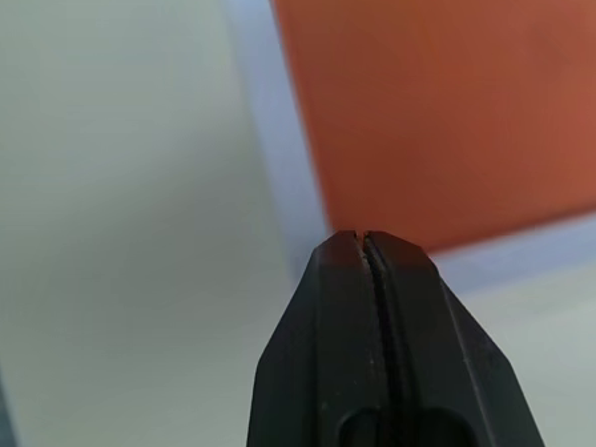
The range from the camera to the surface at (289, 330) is 6.7 centimeters.
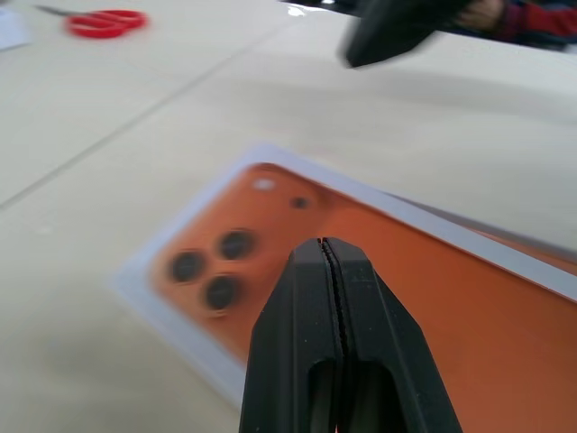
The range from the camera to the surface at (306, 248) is 8.6 centimeters.
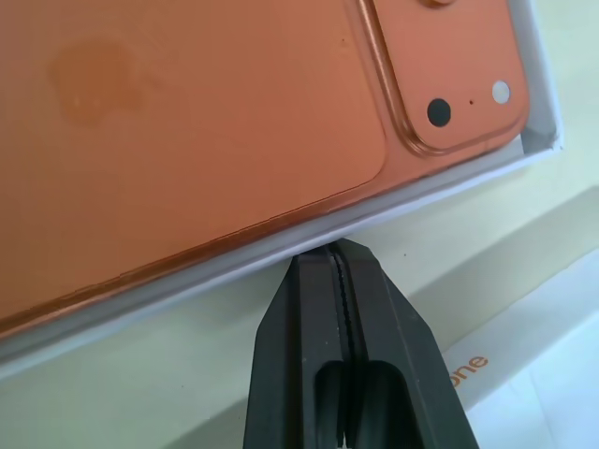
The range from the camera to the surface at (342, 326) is 6.5 centimeters.
